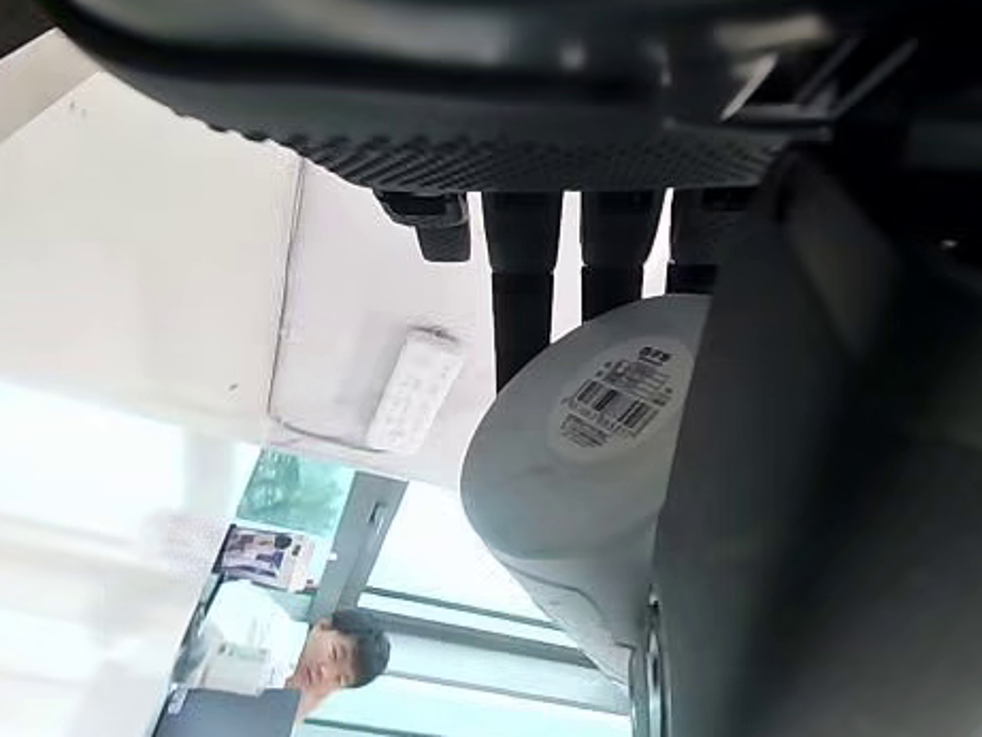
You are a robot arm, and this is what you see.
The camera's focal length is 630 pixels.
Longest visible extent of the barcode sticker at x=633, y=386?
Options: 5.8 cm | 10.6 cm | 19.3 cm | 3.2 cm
3.2 cm
